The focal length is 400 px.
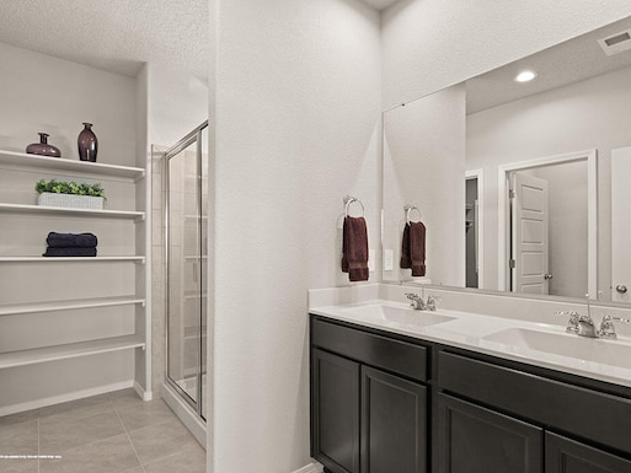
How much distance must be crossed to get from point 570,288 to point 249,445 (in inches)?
64.4

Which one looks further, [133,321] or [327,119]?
[133,321]

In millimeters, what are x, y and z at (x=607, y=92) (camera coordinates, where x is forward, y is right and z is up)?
(1558, 1169, 577)

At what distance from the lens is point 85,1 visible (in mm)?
2621

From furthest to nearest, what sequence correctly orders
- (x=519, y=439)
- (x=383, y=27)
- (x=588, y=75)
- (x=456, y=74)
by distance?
(x=383, y=27) > (x=456, y=74) > (x=588, y=75) > (x=519, y=439)

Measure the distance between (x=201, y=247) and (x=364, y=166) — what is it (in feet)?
4.00

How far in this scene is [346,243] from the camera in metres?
2.22

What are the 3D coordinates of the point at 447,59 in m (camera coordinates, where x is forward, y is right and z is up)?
(2.12, 0.71, 0.95)

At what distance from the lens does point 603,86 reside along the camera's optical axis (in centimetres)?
157

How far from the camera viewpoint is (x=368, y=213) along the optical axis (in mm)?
2441

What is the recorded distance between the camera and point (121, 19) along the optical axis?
2789mm

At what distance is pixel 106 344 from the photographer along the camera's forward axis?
3.28m

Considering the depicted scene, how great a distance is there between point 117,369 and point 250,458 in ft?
7.14

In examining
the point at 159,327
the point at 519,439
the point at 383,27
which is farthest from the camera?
the point at 159,327

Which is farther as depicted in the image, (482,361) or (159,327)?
(159,327)

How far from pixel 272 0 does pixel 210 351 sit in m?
1.77

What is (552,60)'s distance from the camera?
1721 mm

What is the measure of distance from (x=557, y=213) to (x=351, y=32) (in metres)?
1.54

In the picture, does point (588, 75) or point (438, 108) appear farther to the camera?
point (438, 108)

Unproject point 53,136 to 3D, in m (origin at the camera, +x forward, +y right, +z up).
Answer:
(3.32, -2.11, 0.80)

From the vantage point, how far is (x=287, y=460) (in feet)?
6.71

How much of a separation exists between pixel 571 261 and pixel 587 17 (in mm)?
999

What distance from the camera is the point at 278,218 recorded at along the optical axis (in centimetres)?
204
